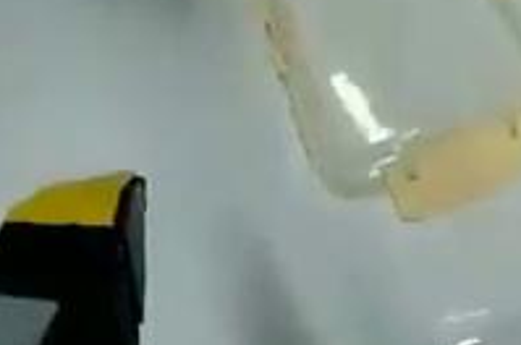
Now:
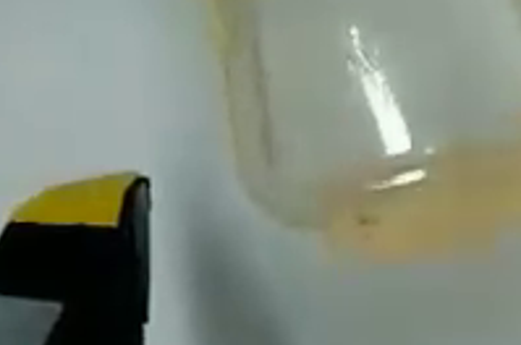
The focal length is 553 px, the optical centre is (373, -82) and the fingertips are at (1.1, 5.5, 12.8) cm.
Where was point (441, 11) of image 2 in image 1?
[437, 23]
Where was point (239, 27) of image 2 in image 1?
[291, 54]
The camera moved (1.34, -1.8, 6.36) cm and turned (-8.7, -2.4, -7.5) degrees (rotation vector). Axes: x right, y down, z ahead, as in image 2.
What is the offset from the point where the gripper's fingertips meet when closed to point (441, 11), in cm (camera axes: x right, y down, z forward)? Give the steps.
Same point in image 1: (437, 23)
Lens distortion: small
With the camera's turn undone = (437, 23) rotated by (8.7, 2.4, 7.5) degrees = (451, -53)
Disparity in y = -53 − 11 = -64 px
Pixels from centre = -53 − (-82) = 29 px
Depth = (focal length × move down − pixels from centre × move ahead) / disparity = (553 × (-1.8) − 29 × 6.36) / (-64) = (-995.4 − 184.44) / (-64) = -1179.84 / (-64) = 18.4 cm
Right of the camera = (x − centre x) × depth / focal length = (441 − 373) × 18.4 / 553 = 2.3 cm
Down from the camera = (y − centre y) × depth / focal length = (11 − (-82)) × 18.4 / 553 = 3.1 cm
Offset = (right, down, depth) − fingertips = (2.3, 3.1, 18.4) − (1.1, 5.5, 12.8) = (1.2, -2.4, 5.6) cm
If I closed now, would that point be between the fingertips? no
